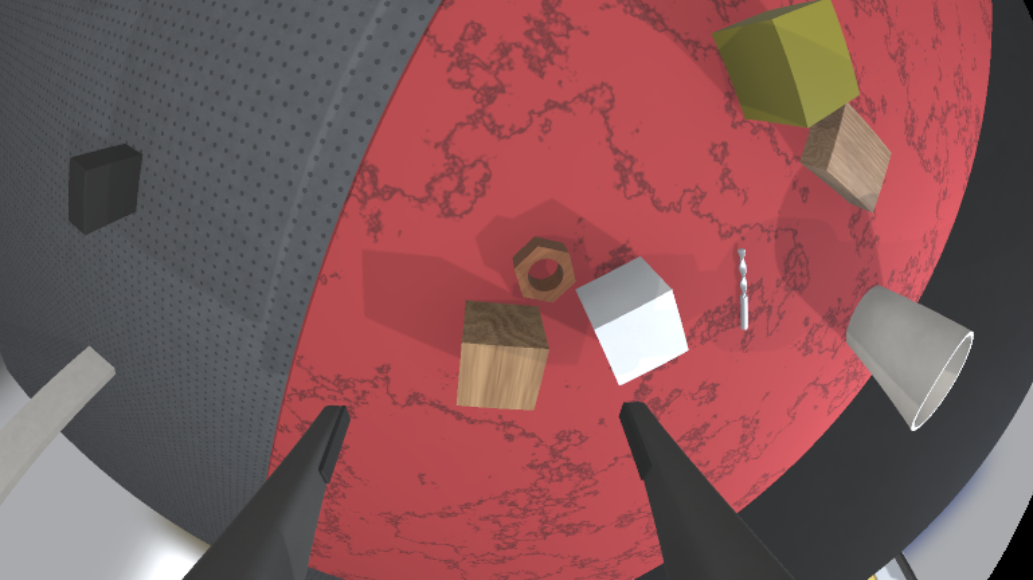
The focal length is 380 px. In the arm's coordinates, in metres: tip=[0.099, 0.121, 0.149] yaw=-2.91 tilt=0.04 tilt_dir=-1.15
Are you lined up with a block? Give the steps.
Block: pixel (501, 356)
Where the gripper would land: (484, 289)
Offset right in the picture ≈ 0.007 m
Offset up in the picture ≈ -0.014 m
Picture right, in the arm's axes = (cos(yaw), sin(yaw)) = (cos(-2.91), sin(-2.91)) = (-0.973, -0.230)
Picture up, in the arm's axes = (-sin(yaw), cos(yaw)) = (0.230, -0.973)
Move = offset right * picture right + offset up * picture up = 0.007 * (-0.973, -0.230) + (-0.014) * (0.230, -0.973) = (-0.010, 0.012) m
Goal = tip + move = (0.099, 0.121) + (-0.010, 0.012) = (0.089, 0.133) m
Length of the move = sqrt((-0.010)^2 + 0.012^2) = 0.016 m
Lined up (within 0.02 m)? 0.016 < 0.02, so yes
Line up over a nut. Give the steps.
Nut: pixel (551, 282)
Where the gripper would land: (484, 289)
Offset right in the picture ≈ 0.031 m
Offset up in the picture ≈ 0.006 m
Picture right, in the arm's axes = (cos(yaw), sin(yaw)) = (cos(-2.91), sin(-2.91)) = (-0.973, -0.230)
Picture up, in the arm's axes = (-sin(yaw), cos(yaw)) = (0.230, -0.973)
Move = offset right * picture right + offset up * picture up = 0.031 * (-0.973, -0.230) + 0.006 * (0.230, -0.973) = (-0.029, -0.013) m
Goal = tip + move = (0.099, 0.121) + (-0.029, -0.013) = (0.070, 0.108) m
Length of the move = sqrt((-0.029)^2 + (-0.013)^2) = 0.032 m
Lined up before moving (within 0.02 m)? 0.032 >= 0.02, so no
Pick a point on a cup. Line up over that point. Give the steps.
Cup: pixel (880, 343)
Where the gripper would land: (484, 289)
Offset right in the picture ≈ 0.295 m
Offset up in the picture ≈ -0.039 m
Picture right, in the arm's axes = (cos(yaw), sin(yaw)) = (cos(-2.91), sin(-2.91)) = (-0.973, -0.230)
Picture up, in the arm's axes = (-sin(yaw), cos(yaw)) = (0.230, -0.973)
Move = offset right * picture right + offset up * picture up = 0.295 * (-0.973, -0.230) + (-0.039) * (0.230, -0.973) = (-0.296, -0.030) m
Goal = tip + move = (0.099, 0.121) + (-0.296, -0.030) = (-0.197, 0.091) m
Length of the move = sqrt((-0.296)^2 + (-0.030)^2) = 0.298 m
Lined up before moving (within 0.02 m)? 0.298 >= 0.02, so no
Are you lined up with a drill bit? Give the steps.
Drill bit: pixel (743, 290)
Where the gripper would land: (484, 289)
Offset right in the picture ≈ 0.152 m
Offset up in the picture ≈ -0.004 m
Picture right, in the arm's axes = (cos(yaw), sin(yaw)) = (cos(-2.91), sin(-2.91)) = (-0.973, -0.230)
Picture up, in the arm's axes = (-sin(yaw), cos(yaw)) = (0.230, -0.973)
Move = offset right * picture right + offset up * picture up = 0.152 * (-0.973, -0.230) + (-0.004) * (0.230, -0.973) = (-0.149, -0.031) m
Goal = tip + move = (0.099, 0.121) + (-0.149, -0.031) = (-0.050, 0.090) m
Length of the move = sqrt((-0.149)^2 + (-0.031)^2) = 0.152 m
Lined up (within 0.02 m)? 0.152 >= 0.02, so no
